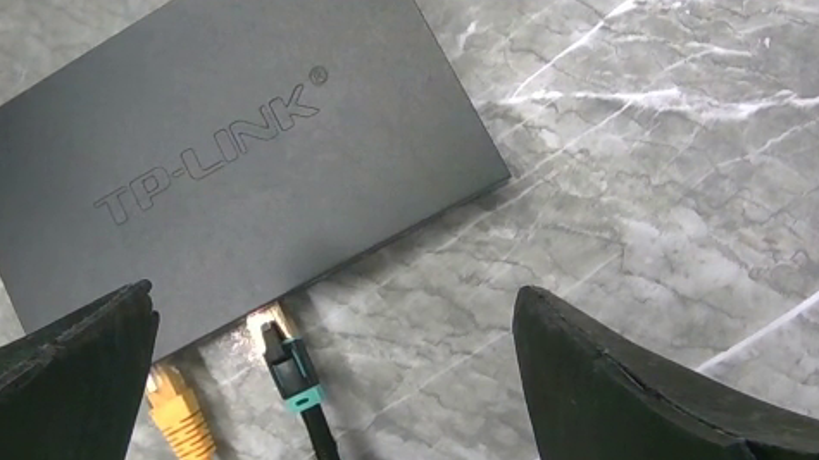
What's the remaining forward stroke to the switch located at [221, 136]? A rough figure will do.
Estimated 3 inches.

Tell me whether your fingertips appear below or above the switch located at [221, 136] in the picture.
In the picture, the fingertips are below the switch located at [221, 136].

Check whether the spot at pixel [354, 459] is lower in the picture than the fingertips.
Yes.

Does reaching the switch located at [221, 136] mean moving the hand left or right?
Left!

